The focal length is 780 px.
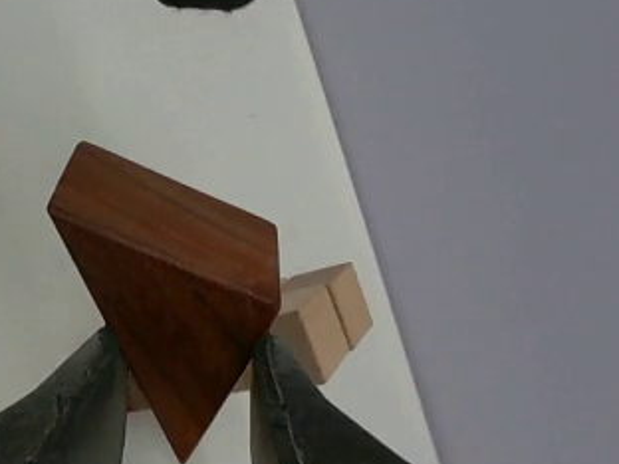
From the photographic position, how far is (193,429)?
152 millimetres

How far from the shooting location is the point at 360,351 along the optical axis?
593 millimetres

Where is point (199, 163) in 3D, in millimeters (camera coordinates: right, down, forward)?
(-65, -40, 457)

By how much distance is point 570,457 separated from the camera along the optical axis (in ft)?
2.115

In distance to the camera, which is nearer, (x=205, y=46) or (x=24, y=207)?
(x=24, y=207)

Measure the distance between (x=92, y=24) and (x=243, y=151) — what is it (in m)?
0.146

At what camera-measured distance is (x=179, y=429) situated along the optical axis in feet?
0.501

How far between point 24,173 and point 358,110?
1.240ft

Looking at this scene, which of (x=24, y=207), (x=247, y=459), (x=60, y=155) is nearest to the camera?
(x=24, y=207)

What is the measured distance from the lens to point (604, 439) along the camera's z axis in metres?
0.631

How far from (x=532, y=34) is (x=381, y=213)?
0.179 m

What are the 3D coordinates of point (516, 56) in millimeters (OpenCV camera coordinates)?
(152, -130, 604)

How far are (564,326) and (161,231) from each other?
0.547 metres

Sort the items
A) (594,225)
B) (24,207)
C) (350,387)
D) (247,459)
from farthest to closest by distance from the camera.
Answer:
(594,225), (350,387), (247,459), (24,207)

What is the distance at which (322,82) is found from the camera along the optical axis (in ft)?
2.187

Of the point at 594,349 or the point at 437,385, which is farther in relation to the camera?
the point at 437,385

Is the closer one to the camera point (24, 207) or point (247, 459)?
point (24, 207)

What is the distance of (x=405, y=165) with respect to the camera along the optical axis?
0.651 m

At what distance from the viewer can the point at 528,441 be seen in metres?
0.655

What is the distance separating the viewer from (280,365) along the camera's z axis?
0.397 feet

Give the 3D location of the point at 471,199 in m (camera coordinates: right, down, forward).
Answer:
(0.126, -0.026, 0.636)

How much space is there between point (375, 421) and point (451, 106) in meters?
0.250

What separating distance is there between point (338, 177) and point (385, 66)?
3.79 inches
